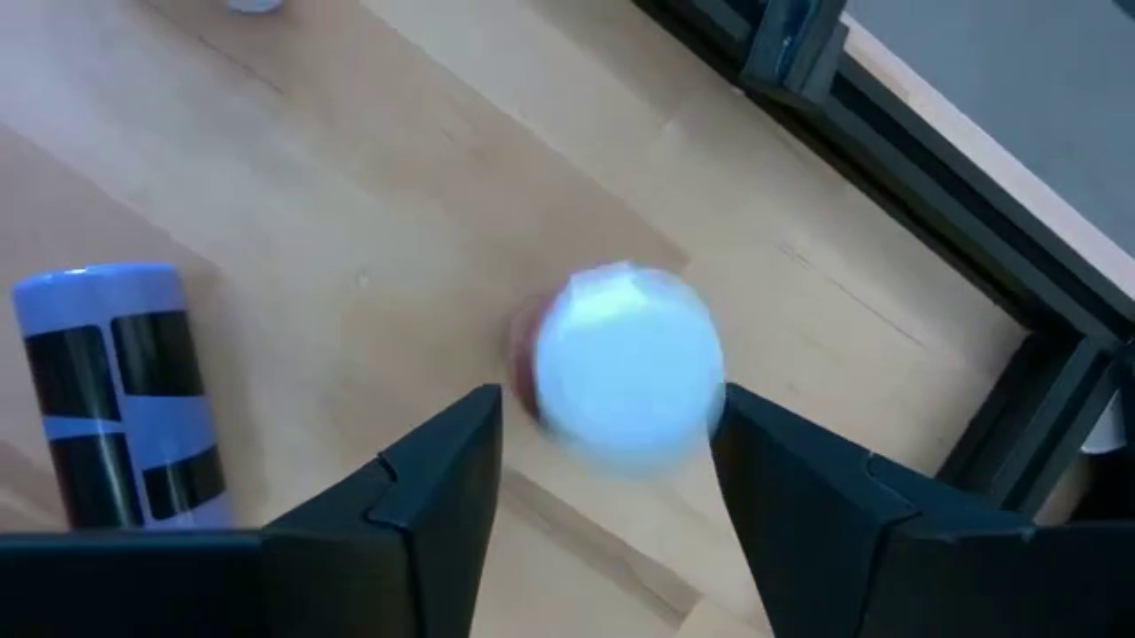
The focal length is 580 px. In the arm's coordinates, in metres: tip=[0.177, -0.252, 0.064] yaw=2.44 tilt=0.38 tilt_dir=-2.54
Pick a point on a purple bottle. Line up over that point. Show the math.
Purple bottle: at (100, 312)
Spot straight below the gripper: (620, 412)
Offset right in the picture ~ -0.115 m
Offset up in the picture ~ 0.019 m
Picture right, in the arm's axes = (cos(yaw), sin(yaw)) = (cos(2.44), sin(2.44)) = (-0.764, 0.645)
Picture up, in the arm's axes = (-sin(yaw), cos(yaw)) = (-0.645, -0.764)
Move = offset right * picture right + offset up * picture up = -0.115 * (-0.764, 0.645) + 0.019 * (-0.645, -0.764) = (0.076, -0.089) m
Goal = tip + move = (0.177, -0.252) + (0.076, -0.089) = (0.253, -0.341) m
Distance to move = sqrt(0.076**2 + (-0.089)**2) = 0.117 m
Lined up to begin with (within 0.02 m)? 0.117 >= 0.02, so no
